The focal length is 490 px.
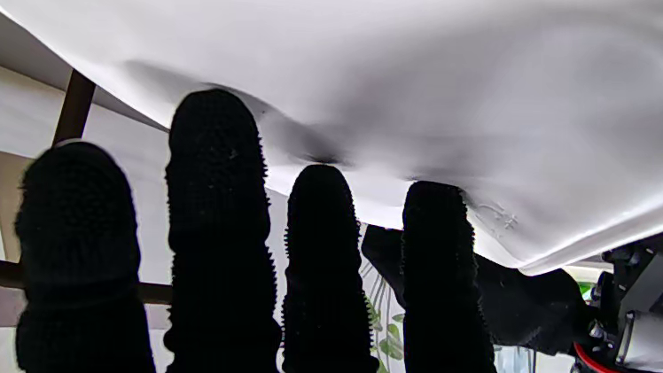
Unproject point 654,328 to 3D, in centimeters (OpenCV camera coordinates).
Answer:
(17.5, 7.7, 27.6)

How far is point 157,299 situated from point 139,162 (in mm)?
296

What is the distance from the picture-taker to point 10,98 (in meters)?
0.426

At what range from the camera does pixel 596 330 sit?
0.290 m

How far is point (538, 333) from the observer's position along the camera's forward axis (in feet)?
0.967

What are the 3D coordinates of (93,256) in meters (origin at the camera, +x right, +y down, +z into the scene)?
(-0.040, 0.012, 0.078)

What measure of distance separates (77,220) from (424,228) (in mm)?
75

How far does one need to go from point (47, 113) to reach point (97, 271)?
466 mm

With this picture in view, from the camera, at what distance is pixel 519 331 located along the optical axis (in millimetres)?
294

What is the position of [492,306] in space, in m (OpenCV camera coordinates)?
(0.092, 0.070, 0.289)

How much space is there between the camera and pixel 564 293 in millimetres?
295

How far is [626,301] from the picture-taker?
0.901 ft

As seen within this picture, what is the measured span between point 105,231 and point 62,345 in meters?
0.020

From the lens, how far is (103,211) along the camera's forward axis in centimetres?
8.0

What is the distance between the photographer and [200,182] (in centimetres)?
9.1

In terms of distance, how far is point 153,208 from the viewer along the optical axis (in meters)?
0.592
